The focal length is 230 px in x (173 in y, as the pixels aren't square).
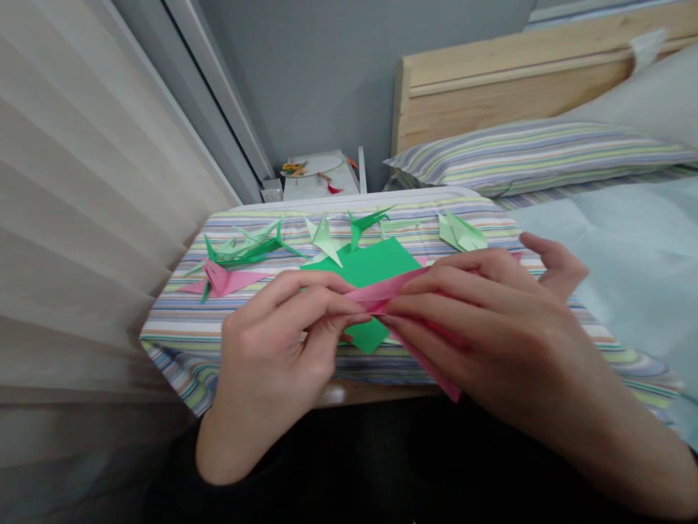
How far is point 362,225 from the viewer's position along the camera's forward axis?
1.150 ft

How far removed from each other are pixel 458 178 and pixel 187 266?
661 millimetres

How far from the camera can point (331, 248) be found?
328mm

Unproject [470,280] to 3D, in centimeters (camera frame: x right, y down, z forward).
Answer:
(6.2, 1.3, 12.7)

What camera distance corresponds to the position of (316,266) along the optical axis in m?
0.311

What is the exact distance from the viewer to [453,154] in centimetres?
66.8

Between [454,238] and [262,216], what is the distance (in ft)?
1.040

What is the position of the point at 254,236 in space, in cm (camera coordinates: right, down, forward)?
(-14.2, -5.0, 33.3)

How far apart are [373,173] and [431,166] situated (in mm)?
519

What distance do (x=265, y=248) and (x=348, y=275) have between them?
0.133 m

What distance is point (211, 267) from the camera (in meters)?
0.282

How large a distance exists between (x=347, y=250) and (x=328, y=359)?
0.728 feet

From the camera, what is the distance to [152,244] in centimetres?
31.1

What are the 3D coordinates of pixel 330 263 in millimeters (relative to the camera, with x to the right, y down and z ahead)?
(-26, 3, 314)

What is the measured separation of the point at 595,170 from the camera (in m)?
0.698

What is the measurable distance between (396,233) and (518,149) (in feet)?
1.934

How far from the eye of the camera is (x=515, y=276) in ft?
0.428

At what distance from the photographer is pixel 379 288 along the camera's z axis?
0.156 m
